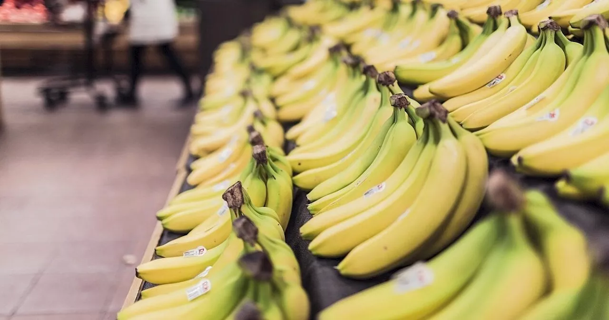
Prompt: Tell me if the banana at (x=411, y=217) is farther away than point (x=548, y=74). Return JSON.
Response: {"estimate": false}

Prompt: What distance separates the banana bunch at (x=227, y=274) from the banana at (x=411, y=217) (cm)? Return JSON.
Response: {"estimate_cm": 17.9}

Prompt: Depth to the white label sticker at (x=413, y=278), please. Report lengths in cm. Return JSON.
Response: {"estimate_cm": 67.3}

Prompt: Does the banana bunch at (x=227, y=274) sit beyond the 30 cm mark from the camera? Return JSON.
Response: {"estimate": true}

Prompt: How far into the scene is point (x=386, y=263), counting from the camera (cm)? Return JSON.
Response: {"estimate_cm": 75.6}

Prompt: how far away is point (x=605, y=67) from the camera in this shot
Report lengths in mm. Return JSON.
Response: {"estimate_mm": 788}

